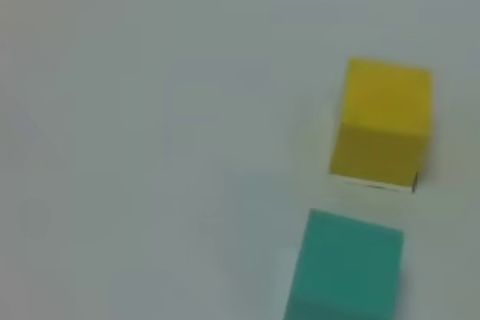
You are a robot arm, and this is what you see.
Input: Turning the camera which way, right or left, would succeed in moving the yellow cube near x=387, y=100 toward the centre of the frame?
Output: right
Input: To move the yellow cube near x=387, y=100 toward the frame edge it is already nearest, should the wrist yaw right or left?
Output: left
